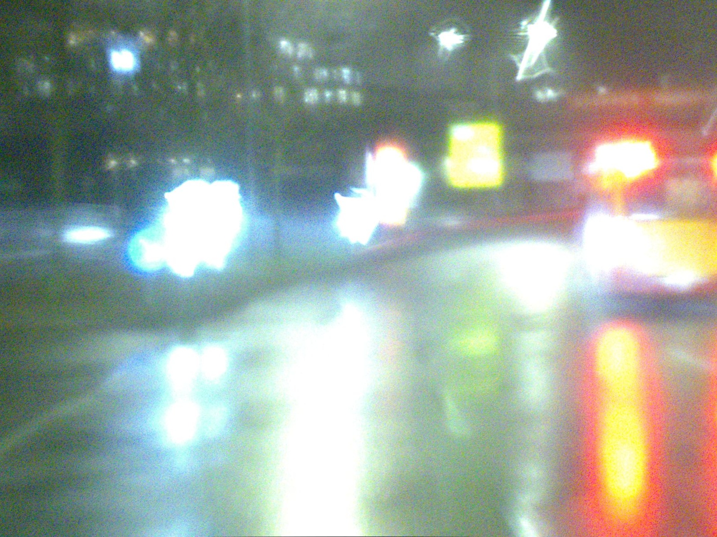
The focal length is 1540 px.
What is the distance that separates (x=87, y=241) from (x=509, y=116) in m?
53.0

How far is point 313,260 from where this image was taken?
43.7 meters

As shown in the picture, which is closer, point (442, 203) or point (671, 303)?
point (671, 303)

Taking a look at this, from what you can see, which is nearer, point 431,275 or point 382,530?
point 382,530

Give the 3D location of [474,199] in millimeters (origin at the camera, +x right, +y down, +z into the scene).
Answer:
(5825, -3429, 76925)

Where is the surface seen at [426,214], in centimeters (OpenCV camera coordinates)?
(343, -269, 7690)

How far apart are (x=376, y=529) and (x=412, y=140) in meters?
69.7

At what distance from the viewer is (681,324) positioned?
28266mm

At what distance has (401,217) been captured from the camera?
68745 millimetres

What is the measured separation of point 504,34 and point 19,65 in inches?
2112

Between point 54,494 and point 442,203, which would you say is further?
point 442,203

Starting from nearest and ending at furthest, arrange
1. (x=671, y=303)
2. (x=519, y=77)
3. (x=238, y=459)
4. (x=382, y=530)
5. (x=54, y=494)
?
(x=382, y=530) < (x=54, y=494) < (x=238, y=459) < (x=671, y=303) < (x=519, y=77)

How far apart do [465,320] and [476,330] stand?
699 millimetres

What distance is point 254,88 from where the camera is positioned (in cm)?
3798

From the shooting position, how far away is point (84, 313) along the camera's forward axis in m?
22.9

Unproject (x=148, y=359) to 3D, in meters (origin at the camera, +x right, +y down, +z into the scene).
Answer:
(-3.43, 1.47, 24.95)

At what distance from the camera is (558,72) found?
7614 cm

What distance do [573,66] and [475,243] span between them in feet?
32.5

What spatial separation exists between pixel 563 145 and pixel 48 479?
68439 mm

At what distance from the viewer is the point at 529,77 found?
249 feet

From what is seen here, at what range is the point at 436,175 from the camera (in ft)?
253

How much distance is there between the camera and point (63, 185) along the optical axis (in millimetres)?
25398

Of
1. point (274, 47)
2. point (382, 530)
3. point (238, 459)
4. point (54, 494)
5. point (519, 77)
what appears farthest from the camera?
point (519, 77)
